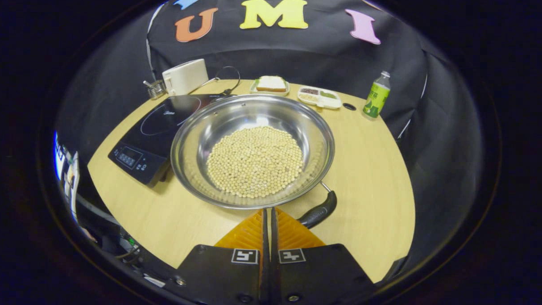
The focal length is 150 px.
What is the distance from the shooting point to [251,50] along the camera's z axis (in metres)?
0.559

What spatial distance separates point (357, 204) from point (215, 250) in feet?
0.813

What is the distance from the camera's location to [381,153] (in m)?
0.300

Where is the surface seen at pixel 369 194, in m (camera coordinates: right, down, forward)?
(0.197, 0.092, 0.226)

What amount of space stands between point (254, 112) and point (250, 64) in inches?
21.13

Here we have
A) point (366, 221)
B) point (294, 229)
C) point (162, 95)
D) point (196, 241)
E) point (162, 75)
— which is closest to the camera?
point (294, 229)

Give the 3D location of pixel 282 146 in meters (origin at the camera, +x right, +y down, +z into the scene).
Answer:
(0.023, -0.013, 0.281)

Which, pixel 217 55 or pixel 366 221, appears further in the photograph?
pixel 217 55

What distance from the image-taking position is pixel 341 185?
24.3 cm

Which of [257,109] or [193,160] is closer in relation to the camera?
[193,160]

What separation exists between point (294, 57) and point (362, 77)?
38.2 centimetres

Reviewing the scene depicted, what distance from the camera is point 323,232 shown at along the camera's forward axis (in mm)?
183

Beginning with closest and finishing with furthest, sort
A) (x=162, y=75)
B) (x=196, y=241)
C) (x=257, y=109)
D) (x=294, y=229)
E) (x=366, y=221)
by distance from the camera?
1. (x=294, y=229)
2. (x=196, y=241)
3. (x=366, y=221)
4. (x=257, y=109)
5. (x=162, y=75)

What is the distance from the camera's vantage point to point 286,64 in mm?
601

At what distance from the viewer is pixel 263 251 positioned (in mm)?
72

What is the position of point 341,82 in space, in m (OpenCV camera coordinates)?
(0.383, -0.425, 0.614)

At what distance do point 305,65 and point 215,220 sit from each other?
78.6 centimetres

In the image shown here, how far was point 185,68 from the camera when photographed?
421 mm

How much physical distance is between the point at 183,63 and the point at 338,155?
3.311 ft

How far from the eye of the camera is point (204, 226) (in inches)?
7.33

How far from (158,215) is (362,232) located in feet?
1.230

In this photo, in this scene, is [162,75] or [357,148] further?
[162,75]

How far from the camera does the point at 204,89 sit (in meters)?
0.560
